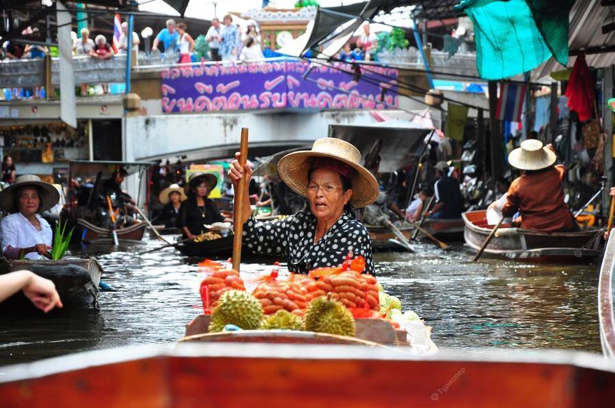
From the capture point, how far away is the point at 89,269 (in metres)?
8.38

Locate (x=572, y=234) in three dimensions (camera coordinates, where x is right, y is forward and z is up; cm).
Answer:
(328, 1142, -38)

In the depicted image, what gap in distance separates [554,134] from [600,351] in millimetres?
9602

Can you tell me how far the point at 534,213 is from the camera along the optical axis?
1173 centimetres

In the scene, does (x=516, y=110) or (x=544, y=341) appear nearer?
(x=544, y=341)

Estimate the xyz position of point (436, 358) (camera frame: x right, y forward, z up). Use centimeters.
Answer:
(25, 180, -30)

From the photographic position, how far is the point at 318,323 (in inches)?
121

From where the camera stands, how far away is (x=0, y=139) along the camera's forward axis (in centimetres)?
2678

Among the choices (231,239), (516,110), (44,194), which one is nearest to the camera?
(44,194)

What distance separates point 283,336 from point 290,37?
28.1 meters

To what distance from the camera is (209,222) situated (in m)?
14.4

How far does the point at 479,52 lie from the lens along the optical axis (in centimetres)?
1060

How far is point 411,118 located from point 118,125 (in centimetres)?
875

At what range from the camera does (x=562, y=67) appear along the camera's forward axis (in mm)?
13242

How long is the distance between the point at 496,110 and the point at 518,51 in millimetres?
6032

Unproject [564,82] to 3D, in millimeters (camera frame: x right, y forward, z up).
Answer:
(4018, 14445, 1894)

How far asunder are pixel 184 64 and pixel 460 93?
7677mm

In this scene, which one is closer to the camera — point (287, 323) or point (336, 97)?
point (287, 323)

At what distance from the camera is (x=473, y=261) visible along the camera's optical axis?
1295cm

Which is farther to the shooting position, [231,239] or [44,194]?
[231,239]

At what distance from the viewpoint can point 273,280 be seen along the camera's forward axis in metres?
3.61

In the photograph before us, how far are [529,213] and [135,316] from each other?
568cm

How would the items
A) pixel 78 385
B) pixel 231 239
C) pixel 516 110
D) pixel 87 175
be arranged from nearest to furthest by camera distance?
pixel 78 385 → pixel 231 239 → pixel 516 110 → pixel 87 175
